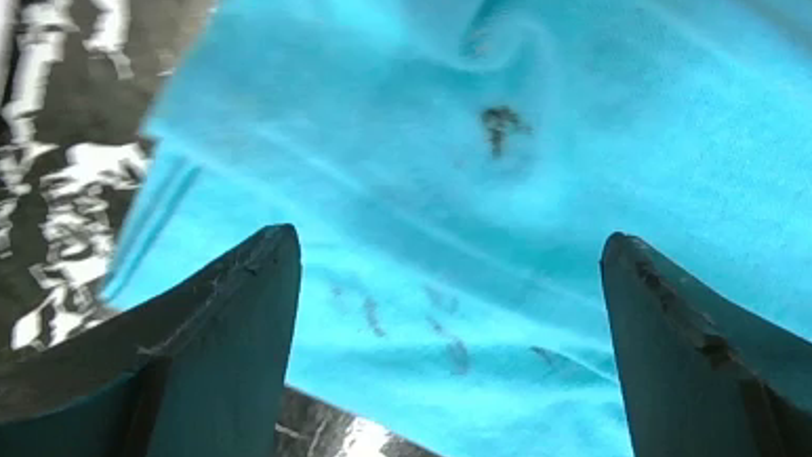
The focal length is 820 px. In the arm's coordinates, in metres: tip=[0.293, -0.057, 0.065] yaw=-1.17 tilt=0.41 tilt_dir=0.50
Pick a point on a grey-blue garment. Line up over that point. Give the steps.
Grey-blue garment: at (455, 74)
Where the gripper would land: (461, 151)
Offset right in the image ≈ -0.002 m
Offset up in the image ≈ 0.019 m
Image right, in the arm's axes = (cos(yaw), sin(yaw)) = (cos(-1.17), sin(-1.17)) = (0.390, -0.921)
Image up, in the arm's axes = (-sin(yaw), cos(yaw)) = (0.921, 0.390)
Move = offset right × image right + offset up × image up = -0.002 × (0.390, -0.921) + 0.019 × (0.921, 0.390) = (0.017, 0.009) m
Goal = tip + move = (0.293, -0.057) + (0.017, 0.009) = (0.310, -0.048) m
Distance to move = √(0.017² + 0.009²) = 0.019 m
Lined up to begin with (within 0.02 m)? 0.019 < 0.02, so yes
